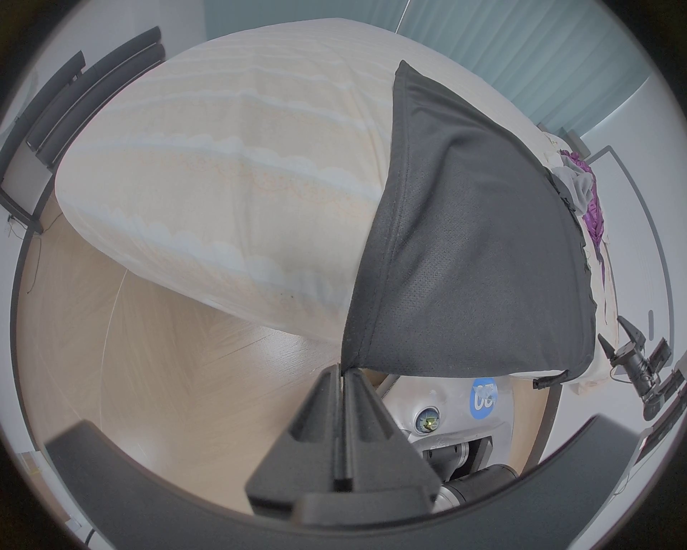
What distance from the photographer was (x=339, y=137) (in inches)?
5.10

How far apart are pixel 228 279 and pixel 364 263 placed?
0.083 meters

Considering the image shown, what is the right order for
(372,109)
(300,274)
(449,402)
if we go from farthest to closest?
1. (449,402)
2. (372,109)
3. (300,274)

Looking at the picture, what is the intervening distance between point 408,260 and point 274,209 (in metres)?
0.088

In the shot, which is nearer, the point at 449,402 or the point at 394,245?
the point at 394,245

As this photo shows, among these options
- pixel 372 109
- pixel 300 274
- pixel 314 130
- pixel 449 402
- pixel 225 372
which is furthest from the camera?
pixel 225 372

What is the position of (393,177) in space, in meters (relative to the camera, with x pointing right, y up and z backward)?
(0.038, 0.073, -0.127)

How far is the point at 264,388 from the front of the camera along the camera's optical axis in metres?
0.425

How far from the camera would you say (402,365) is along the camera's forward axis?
4.33 inches

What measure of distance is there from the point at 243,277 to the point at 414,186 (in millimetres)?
130

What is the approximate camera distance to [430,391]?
0.261 meters

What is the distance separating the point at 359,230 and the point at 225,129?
0.134 metres

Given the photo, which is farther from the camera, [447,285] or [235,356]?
[235,356]

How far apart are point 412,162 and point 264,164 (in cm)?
11.1

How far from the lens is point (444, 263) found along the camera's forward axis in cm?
11.9

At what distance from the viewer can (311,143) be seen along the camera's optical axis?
0.399 ft

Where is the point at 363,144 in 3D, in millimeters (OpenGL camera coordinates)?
(16, 106, -133)

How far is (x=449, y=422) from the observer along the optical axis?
23.8cm

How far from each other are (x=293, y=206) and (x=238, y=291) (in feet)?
0.211

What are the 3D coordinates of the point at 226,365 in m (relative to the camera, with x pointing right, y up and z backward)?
(-0.311, -0.242, -0.417)

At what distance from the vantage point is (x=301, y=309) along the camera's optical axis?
11.4cm

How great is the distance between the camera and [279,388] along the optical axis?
436mm
